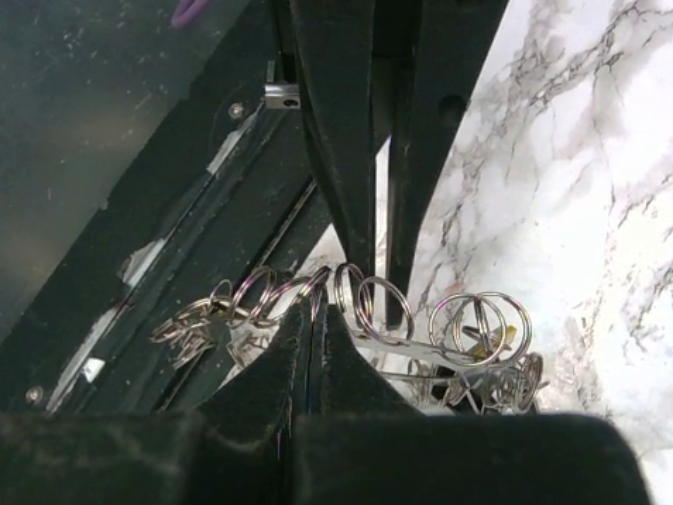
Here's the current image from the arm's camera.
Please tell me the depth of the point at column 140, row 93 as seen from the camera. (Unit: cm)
42.4 cm
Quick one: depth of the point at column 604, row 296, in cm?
32.4 cm
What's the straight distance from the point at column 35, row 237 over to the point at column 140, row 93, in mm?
133 mm
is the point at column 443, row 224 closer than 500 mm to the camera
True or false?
true
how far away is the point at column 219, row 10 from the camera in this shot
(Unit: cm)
43.2 cm
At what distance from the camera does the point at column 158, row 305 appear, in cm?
37.6 cm
